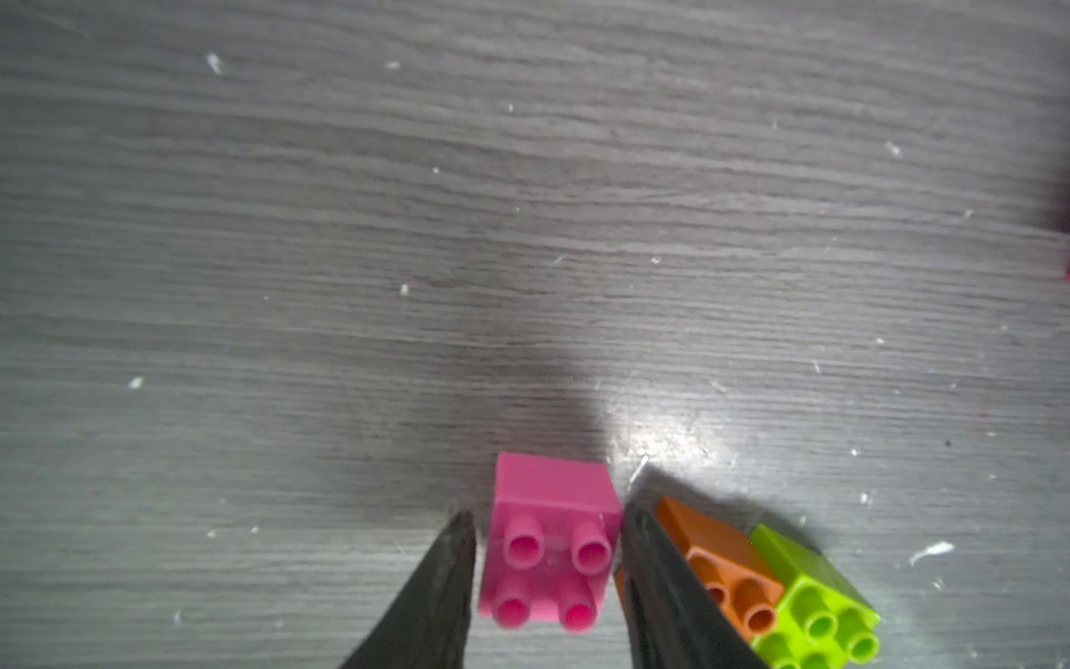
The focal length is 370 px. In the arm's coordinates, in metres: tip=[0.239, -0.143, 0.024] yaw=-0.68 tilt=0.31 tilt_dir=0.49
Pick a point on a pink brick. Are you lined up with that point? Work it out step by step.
Pink brick: pixel (550, 551)
Where the gripper would land: (544, 534)
Error right in the image ~ 0.001 m
Error up in the image ~ 0.001 m
Image right, in the arm's axes = (cos(yaw), sin(yaw)) = (cos(-0.68), sin(-0.68)) = (0.778, -0.629)
Image up, in the arm's axes = (-sin(yaw), cos(yaw)) = (0.629, 0.778)
Move = error right * image right + error up * image up = 0.001 * (0.778, -0.629) + 0.001 * (0.629, 0.778) = (0.001, 0.000) m
Target = tip + move = (0.239, -0.143) + (0.001, 0.000) = (0.240, -0.143) m
Distance to move = sqrt(0.001**2 + 0.000**2) = 0.001 m
Lined up (within 0.02 m)? 0.001 < 0.02, so yes
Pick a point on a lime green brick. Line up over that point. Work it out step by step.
Lime green brick: pixel (810, 601)
Where the gripper would land: (544, 534)
Error right in the image ~ 0.070 m
Error up in the image ~ -0.020 m
Image right, in the arm's axes = (cos(yaw), sin(yaw)) = (cos(-0.68), sin(-0.68)) = (0.778, -0.629)
Image up, in the arm's axes = (-sin(yaw), cos(yaw)) = (0.629, 0.778)
Move = error right * image right + error up * image up = 0.070 * (0.778, -0.629) + (-0.020) * (0.629, 0.778) = (0.042, -0.060) m
Target = tip + move = (0.239, -0.143) + (0.042, -0.060) = (0.281, -0.203) m
Distance to move = sqrt(0.042**2 + (-0.060)**2) = 0.073 m
Lined up already (within 0.02 m)? 0.073 >= 0.02, so no
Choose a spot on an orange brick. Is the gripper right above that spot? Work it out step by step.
Orange brick: pixel (724, 555)
Where the gripper would land: (544, 534)
Error right in the image ~ 0.048 m
Error up in the image ~ -0.008 m
Image right, in the arm's axes = (cos(yaw), sin(yaw)) = (cos(-0.68), sin(-0.68)) = (0.778, -0.629)
Image up, in the arm's axes = (-sin(yaw), cos(yaw)) = (0.629, 0.778)
Move = error right * image right + error up * image up = 0.048 * (0.778, -0.629) + (-0.008) * (0.629, 0.778) = (0.032, -0.036) m
Target = tip + move = (0.239, -0.143) + (0.032, -0.036) = (0.271, -0.179) m
Distance to move = sqrt(0.032**2 + (-0.036)**2) = 0.048 m
Lined up (within 0.02 m)? 0.048 >= 0.02, so no
